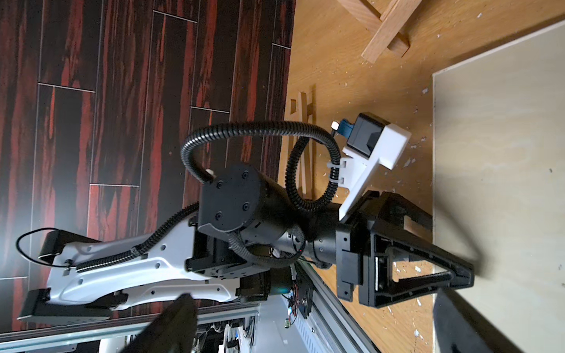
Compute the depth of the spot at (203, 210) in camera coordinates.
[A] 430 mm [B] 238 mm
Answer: [B]
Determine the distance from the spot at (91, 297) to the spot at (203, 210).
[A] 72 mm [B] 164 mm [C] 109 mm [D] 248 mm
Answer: [D]
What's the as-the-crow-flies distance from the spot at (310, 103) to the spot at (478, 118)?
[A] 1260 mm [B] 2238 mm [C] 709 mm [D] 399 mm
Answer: [D]
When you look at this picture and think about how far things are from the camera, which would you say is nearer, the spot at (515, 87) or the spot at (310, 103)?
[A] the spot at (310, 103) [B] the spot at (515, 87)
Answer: [B]
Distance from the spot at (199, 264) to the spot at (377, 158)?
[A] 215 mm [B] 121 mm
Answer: [A]
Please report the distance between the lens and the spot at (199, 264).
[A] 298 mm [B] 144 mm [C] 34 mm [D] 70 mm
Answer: [A]
